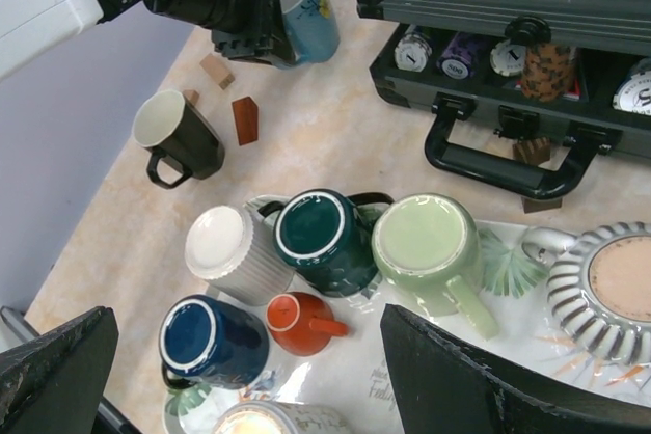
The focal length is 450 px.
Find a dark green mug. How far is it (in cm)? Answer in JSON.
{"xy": [322, 227], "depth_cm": 41.1}
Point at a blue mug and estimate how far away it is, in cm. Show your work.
Position in the image: (212, 336)
Endpoints: (214, 299), (214, 385)
Size in pixels = 385 - 299 = 86 px
Actual size ≈ 8.8 cm
Distance = focal length * actual size / size in pixels = 450 * 8.8 / 86 = 46.0 cm
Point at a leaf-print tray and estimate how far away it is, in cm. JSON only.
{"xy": [337, 379], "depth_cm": 43.8}
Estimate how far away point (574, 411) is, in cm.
6.6
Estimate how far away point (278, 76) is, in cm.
64.3
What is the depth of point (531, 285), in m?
0.389
